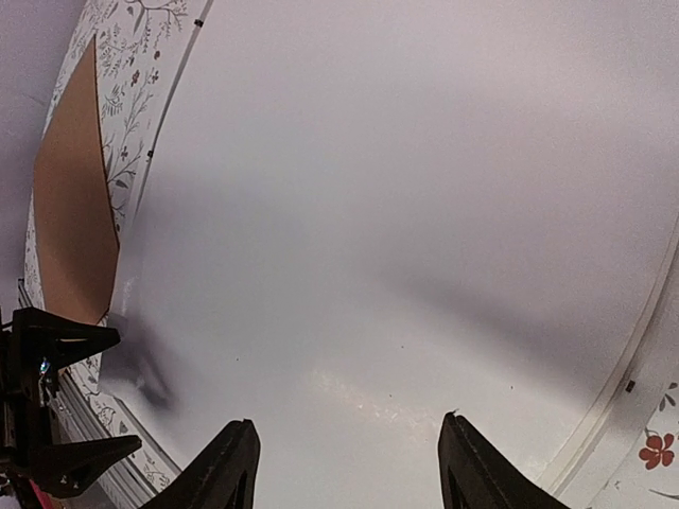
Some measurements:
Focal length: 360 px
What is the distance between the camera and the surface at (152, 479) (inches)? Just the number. 11
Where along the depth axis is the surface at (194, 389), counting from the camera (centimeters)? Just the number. 22
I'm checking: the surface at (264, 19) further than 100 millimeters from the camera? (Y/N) Y
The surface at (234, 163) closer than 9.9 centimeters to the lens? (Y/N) N
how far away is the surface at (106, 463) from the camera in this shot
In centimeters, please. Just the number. 18
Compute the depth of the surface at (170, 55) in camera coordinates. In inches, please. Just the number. 10
